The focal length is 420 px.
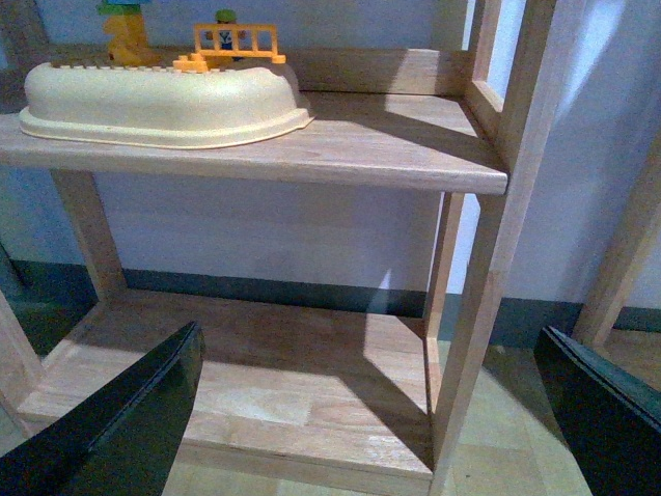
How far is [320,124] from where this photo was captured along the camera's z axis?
16.39 inches

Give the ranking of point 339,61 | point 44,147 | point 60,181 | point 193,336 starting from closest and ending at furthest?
point 193,336
point 44,147
point 339,61
point 60,181

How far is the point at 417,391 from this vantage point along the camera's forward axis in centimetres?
61.6

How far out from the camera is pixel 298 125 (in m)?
0.39

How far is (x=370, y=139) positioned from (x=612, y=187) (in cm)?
47.1

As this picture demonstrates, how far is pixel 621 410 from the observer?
0.07 metres

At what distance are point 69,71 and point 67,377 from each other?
0.48m

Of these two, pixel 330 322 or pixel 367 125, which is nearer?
pixel 367 125

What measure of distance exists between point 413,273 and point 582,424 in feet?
2.25

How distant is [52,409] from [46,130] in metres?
0.41

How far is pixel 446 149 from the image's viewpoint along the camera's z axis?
0.35 metres

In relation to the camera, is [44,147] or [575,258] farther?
[575,258]

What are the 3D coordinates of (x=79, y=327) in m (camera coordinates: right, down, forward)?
(-0.440, 0.139, 0.718)

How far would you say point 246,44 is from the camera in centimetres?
40.4

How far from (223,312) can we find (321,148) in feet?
1.67

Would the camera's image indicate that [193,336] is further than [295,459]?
No

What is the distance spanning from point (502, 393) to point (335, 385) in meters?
0.31

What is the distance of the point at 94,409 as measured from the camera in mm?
69

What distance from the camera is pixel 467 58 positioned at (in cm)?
51.0

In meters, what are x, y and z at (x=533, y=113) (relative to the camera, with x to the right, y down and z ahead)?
(0.138, -0.091, 0.279)

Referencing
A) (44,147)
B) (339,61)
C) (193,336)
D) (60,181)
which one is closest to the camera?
(193,336)

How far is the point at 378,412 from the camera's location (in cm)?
58.2

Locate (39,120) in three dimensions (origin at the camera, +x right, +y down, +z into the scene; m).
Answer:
(-0.262, -0.115, 0.372)
